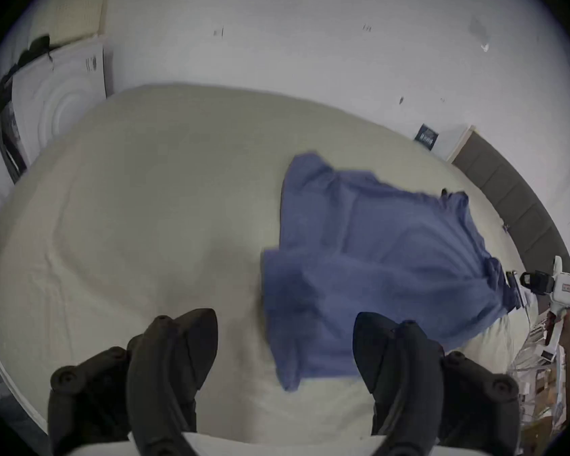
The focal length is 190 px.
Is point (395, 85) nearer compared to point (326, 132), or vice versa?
point (326, 132)

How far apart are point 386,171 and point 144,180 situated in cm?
53.3

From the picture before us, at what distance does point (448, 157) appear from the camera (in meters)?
1.002

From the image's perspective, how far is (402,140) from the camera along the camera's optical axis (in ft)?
2.669

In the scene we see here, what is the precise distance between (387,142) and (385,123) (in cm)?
38.2

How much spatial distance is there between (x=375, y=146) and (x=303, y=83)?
0.503 meters

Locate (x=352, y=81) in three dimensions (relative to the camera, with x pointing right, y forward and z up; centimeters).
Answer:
(33.1, 72.4, 72.4)

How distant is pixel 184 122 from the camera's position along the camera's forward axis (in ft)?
1.277

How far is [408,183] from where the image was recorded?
1.441 ft

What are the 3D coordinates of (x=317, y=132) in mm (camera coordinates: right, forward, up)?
(92, 495, 271)

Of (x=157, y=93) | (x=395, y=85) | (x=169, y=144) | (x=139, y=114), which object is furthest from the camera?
(x=395, y=85)

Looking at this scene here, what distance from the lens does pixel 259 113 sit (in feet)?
1.672

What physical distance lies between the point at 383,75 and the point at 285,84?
1.665 ft

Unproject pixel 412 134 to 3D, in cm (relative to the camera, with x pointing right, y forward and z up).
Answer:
(78.8, 92.5, 58.4)

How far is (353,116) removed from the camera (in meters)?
0.813

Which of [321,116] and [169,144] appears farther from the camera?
[321,116]

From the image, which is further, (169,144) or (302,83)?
(302,83)

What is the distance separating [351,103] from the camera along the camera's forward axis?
81.6cm

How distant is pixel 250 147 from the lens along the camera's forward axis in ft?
1.178

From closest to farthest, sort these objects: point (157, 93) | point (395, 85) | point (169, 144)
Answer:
point (169, 144) → point (157, 93) → point (395, 85)

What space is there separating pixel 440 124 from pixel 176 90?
1473 millimetres

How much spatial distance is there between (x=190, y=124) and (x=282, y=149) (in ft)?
0.790

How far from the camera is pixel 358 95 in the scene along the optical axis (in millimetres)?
780
